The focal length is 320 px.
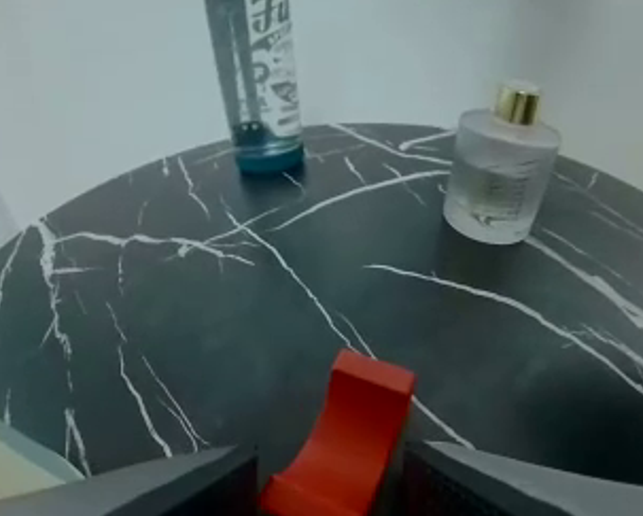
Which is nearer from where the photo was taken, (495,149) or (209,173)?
(495,149)

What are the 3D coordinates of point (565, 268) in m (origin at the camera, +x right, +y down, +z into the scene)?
(0.163, 0.005, 0.183)

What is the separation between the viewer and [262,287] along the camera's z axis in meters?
0.187

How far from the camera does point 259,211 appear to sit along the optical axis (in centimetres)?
25.3

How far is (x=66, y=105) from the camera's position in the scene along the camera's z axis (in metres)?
0.562

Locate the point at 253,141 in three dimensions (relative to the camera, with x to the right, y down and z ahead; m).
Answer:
(-0.061, -0.105, 0.281)

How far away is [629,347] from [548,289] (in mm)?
59

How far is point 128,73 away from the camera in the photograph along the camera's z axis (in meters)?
0.522

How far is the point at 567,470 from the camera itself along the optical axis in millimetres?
94

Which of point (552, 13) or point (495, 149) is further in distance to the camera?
point (552, 13)

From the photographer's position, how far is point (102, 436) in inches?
4.69

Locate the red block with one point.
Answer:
[342, 449]

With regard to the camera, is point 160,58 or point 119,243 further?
point 160,58

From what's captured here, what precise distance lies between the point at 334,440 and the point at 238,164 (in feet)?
0.874

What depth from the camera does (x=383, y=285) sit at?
0.181 m

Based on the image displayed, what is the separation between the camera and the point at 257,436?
0.392 feet

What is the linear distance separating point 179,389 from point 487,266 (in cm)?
18.8

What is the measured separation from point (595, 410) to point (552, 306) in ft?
0.216
